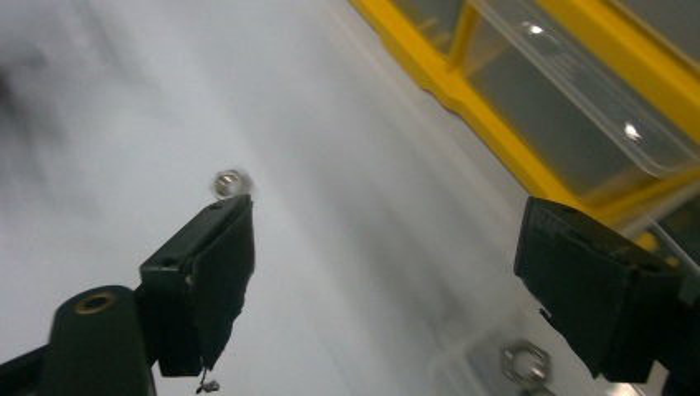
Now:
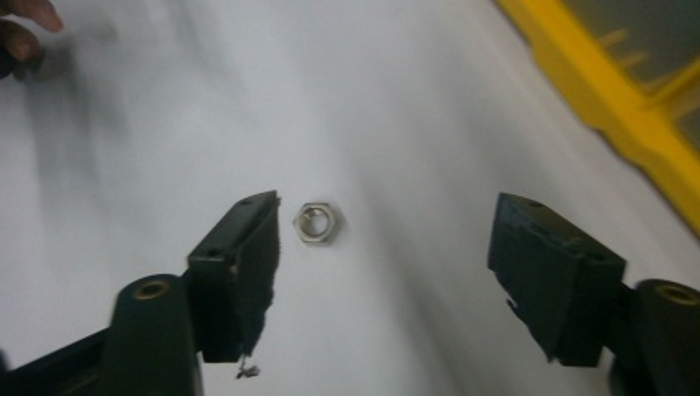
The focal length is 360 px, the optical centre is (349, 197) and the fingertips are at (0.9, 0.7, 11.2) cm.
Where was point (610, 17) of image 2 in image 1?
[425, 10]
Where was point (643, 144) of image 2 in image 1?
[450, 96]
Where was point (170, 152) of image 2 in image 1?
[106, 151]
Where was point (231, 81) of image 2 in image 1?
[153, 90]
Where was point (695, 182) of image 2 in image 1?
[483, 117]
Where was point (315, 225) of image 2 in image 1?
[229, 189]
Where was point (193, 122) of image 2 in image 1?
[124, 125]
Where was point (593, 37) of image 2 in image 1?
[415, 25]
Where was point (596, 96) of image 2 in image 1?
[420, 66]
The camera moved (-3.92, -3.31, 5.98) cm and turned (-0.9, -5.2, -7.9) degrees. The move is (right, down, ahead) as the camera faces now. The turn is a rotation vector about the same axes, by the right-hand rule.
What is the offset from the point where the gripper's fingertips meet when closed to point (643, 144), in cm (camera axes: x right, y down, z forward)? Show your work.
In image 1: (450, 96)
Lens distortion: small
With the camera's turn undone = (450, 96) rotated by (0.9, 5.2, 7.9) degrees = (501, 104)
Shift in x = 501 - 643 = -142 px
Pixels from centre = 501 - 349 = 152 px
Depth = (focal length · move right - pixels from centre · move ahead) / shift = (360 · (-3.92) - 152 · 5.98) / (-142) = (-1411.2 - 908.96) / (-142) = -2320.16 / (-142) = 16.3 cm
Right of the camera = (x - centre x) · depth / focal length = (643 - 349) · 16.3 / 360 = 13.3 cm
Down from the camera = (y - centre y) · depth / focal length = (144 - 197) · 16.3 / 360 = -2.4 cm
From the fingertips = (right, down, depth) - fingertips = (13.3, -2.4, 16.3) - (0.9, 0.7, 11.2) = (12.4, -3.1, 5.1) cm
Is that point where the fingertips would close? no
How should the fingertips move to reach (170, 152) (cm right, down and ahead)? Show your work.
In image 1: (106, 151)
Lens distortion: small
With the camera's turn undone = (106, 151) rotated by (0.9, 5.2, 7.9) degrees = (159, 119)
Shift in y = 119 - 152 = -33 px
Pixels from centre = 119 - 197 = -78 px
Depth = (focal length · move down - pixels from centre · move ahead) / shift = (360 · (-3.31) - (-78) · 5.98) / (-33) = (-1191.6 - (-466.44)) / (-33) = -725.16 / (-33) = 22.0 cm
Right of the camera = (x - centre x) · depth / focal length = (170 - 349) · 22.0 / 360 = -10.9 cm
Down from the camera = (y - centre y) · depth / focal length = (152 - 197) · 22.0 / 360 = -2.8 cm
From the fingertips = (right, down, depth) - fingertips = (-10.9, -2.8, 22.0) - (0.9, 0.7, 11.2) = (-11.8, -3.5, 10.8) cm
Is that point where the fingertips would close? no
